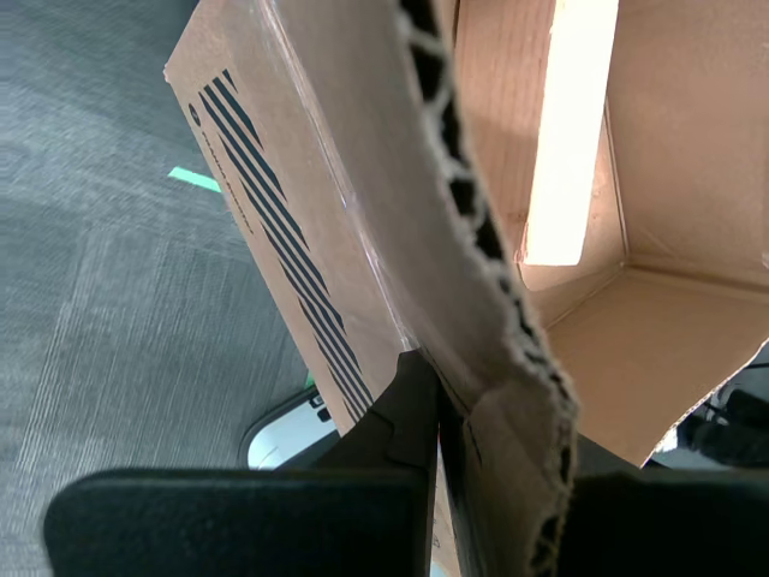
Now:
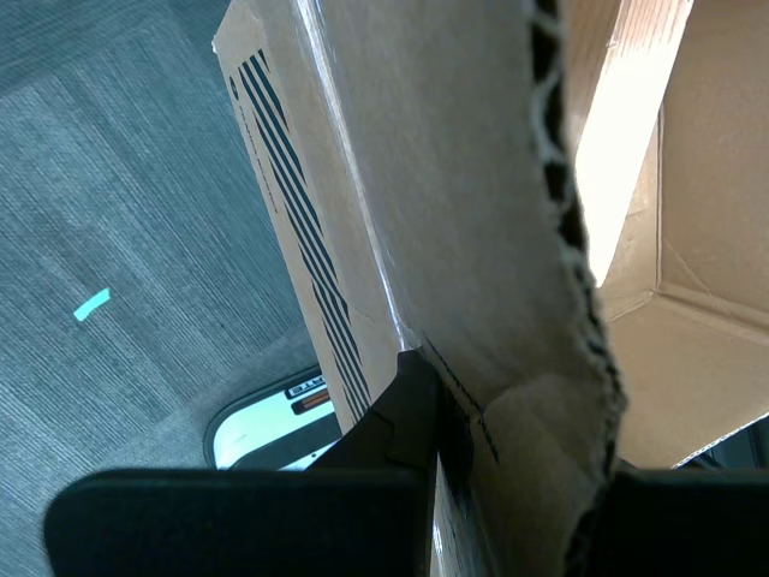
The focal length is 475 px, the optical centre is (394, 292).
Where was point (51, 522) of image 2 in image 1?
on the gripper
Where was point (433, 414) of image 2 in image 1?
on the gripper
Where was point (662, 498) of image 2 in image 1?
on the gripper
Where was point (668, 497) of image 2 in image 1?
on the gripper
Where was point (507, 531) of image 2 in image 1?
on the gripper
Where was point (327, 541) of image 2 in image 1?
on the gripper
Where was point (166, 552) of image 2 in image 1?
on the gripper
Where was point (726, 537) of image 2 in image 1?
on the gripper
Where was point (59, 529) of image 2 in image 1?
on the gripper
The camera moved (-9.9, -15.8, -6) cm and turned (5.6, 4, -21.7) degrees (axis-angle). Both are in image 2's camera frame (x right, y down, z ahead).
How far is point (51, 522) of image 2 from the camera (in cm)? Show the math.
Same point in image 1: it moves with the camera, so can't triangulate
Depth ≈ 3.4 cm
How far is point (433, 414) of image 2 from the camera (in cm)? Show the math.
Same point in image 1: it moves with the camera, so can't triangulate
Depth ≈ 7.2 cm
